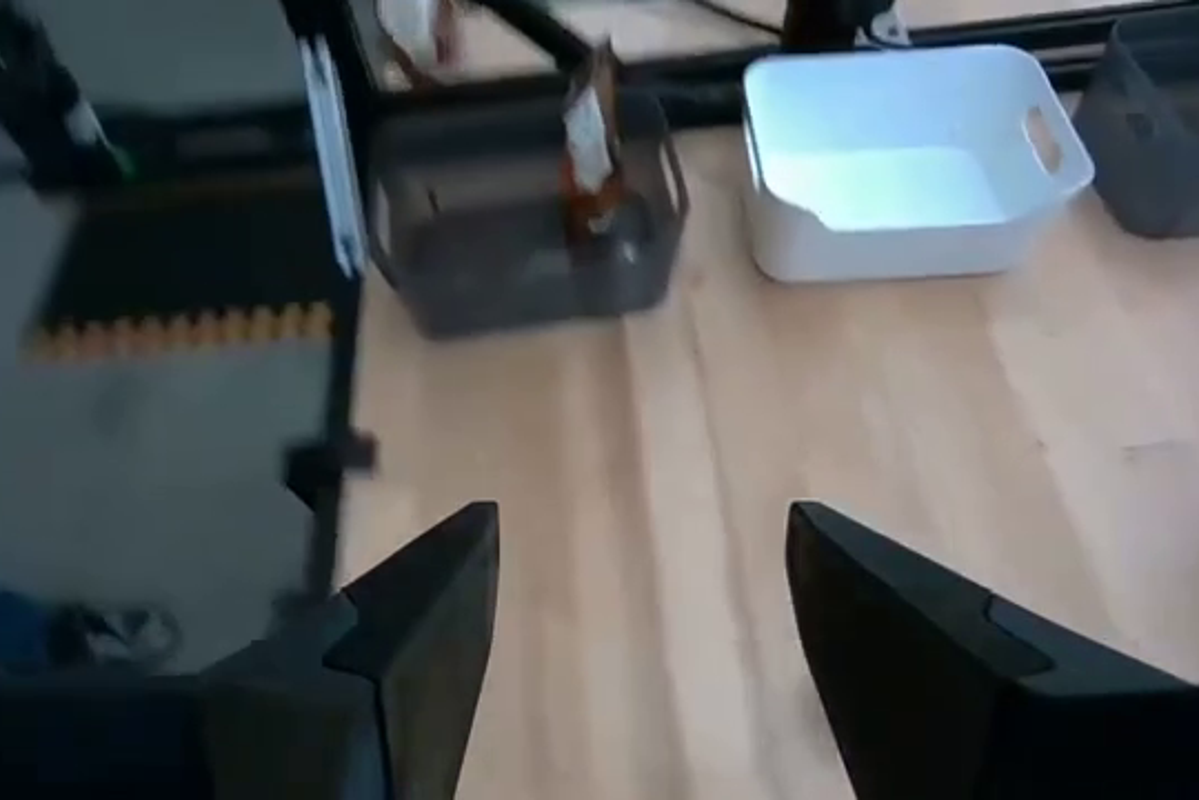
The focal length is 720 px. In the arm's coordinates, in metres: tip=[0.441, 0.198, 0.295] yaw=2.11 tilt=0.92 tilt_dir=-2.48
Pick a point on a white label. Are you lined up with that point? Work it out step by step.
White label: at (593, 167)
Spot straight below the gripper: (686, 745)
Offset right in the picture ≈ -0.032 m
Offset up in the picture ≈ 0.329 m
Picture right, in the arm's axes = (cos(yaw), sin(yaw)) = (cos(2.11), sin(2.11)) = (-0.513, 0.858)
Picture up, in the arm's axes = (-sin(yaw), cos(yaw)) = (-0.858, -0.513)
Move = offset right × picture right + offset up × picture up = -0.032 × (-0.513, 0.858) + 0.329 × (-0.858, -0.513) = (-0.266, -0.196) m
Goal = tip + move = (0.441, 0.198) + (-0.266, -0.196) = (0.175, 0.002) m
Length of the move = √((-0.266)² + (-0.196)²) = 0.330 m
Lined up (within 0.02 m)? 0.330 ≥ 0.02, so no
